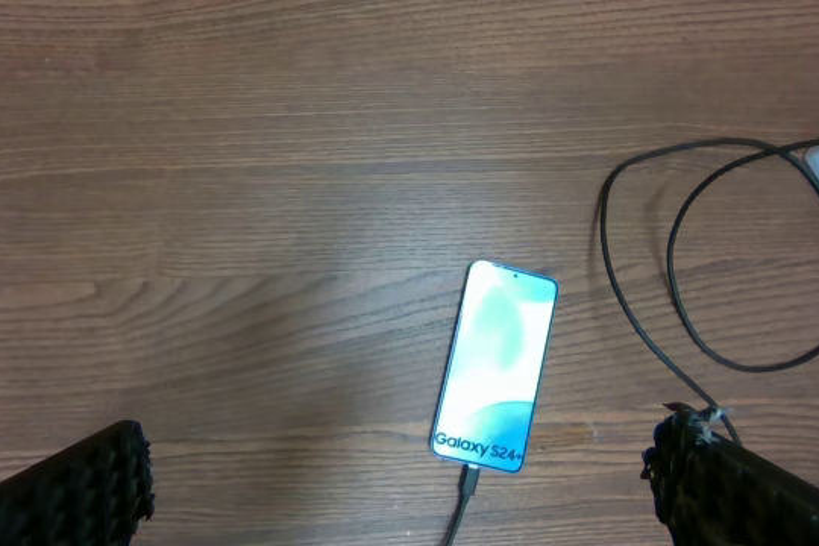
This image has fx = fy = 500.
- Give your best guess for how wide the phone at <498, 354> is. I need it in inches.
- 3 in
